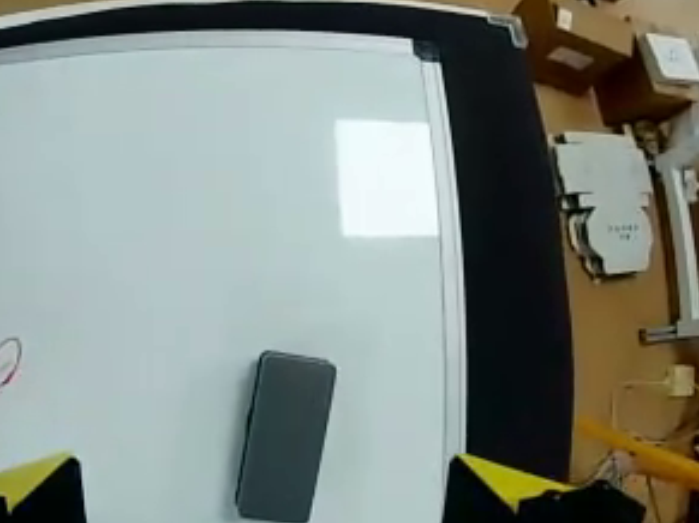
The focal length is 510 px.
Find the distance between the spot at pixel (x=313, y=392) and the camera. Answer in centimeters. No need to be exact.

I'd estimate 31 centimeters.

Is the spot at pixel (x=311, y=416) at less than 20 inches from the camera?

Yep.

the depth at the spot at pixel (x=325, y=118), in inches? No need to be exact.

The depth is 15 inches.

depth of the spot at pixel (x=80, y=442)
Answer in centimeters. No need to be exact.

Maybe 31 centimeters.

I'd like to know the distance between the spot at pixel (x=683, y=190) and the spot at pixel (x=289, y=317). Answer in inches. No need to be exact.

Approximately 58 inches.

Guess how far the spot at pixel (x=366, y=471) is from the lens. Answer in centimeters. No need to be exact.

Estimated at 35 centimeters.

